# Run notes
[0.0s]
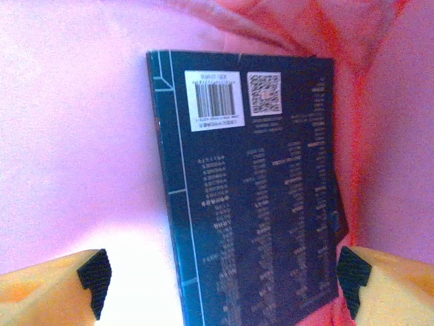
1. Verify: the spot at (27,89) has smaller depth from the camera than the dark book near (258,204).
yes
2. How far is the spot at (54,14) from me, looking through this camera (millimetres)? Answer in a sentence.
I'd say 126 mm.
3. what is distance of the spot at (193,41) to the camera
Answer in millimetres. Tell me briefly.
162 mm from the camera.
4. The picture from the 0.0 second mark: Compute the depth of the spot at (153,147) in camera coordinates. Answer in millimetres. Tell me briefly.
153 mm or so.
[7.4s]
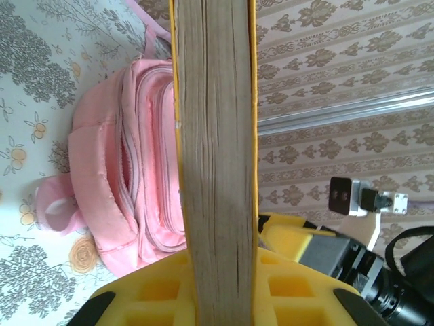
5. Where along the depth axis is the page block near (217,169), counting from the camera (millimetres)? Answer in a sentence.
The page block near (217,169) sits about 56 mm away.
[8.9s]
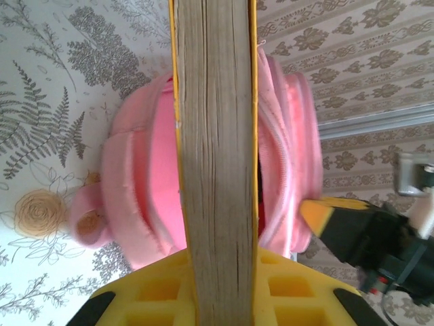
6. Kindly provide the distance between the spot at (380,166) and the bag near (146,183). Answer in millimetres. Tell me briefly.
Roughly 812 mm in a straight line.
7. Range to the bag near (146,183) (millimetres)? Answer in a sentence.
The depth is 225 mm.
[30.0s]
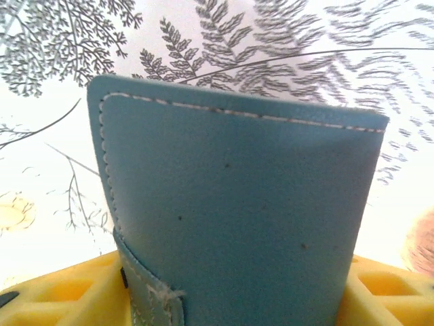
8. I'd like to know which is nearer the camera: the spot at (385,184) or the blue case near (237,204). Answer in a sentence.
I'd say the blue case near (237,204).
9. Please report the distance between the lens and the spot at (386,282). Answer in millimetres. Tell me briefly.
Around 69 mm.
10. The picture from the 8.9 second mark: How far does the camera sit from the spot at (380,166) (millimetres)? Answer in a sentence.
I'd estimate 813 mm.
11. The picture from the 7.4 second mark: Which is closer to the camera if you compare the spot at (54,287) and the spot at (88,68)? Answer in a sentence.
The nearer one is the spot at (54,287).
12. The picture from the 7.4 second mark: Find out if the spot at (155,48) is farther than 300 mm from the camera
yes
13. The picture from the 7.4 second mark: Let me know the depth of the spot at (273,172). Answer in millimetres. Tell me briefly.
Close to 913 mm.
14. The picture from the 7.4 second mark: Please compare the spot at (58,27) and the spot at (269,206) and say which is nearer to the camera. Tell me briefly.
the spot at (58,27)
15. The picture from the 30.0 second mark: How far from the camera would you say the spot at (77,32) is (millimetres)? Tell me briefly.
Roughly 88 mm.
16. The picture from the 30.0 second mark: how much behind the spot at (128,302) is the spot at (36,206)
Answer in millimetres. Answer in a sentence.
It's 25 mm deeper.
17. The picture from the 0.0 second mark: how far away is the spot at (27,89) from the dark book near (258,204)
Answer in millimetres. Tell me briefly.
Best guess: 137 mm.
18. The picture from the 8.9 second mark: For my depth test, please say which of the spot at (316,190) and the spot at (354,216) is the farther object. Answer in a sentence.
The spot at (316,190) is further away.
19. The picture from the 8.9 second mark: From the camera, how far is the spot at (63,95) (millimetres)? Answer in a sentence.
Its depth is about 254 mm.
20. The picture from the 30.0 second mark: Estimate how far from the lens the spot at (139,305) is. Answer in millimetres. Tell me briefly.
About 72 mm from the camera.
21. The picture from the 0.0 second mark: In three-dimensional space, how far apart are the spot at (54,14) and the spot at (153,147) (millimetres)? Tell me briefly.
Just about 80 mm.
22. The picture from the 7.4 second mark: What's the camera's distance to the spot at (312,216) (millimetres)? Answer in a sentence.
The camera is 820 mm from the spot at (312,216).
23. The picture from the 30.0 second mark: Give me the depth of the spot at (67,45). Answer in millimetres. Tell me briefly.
About 89 mm.
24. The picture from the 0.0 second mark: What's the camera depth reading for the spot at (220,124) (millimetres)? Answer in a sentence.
I'd estimate 150 mm.
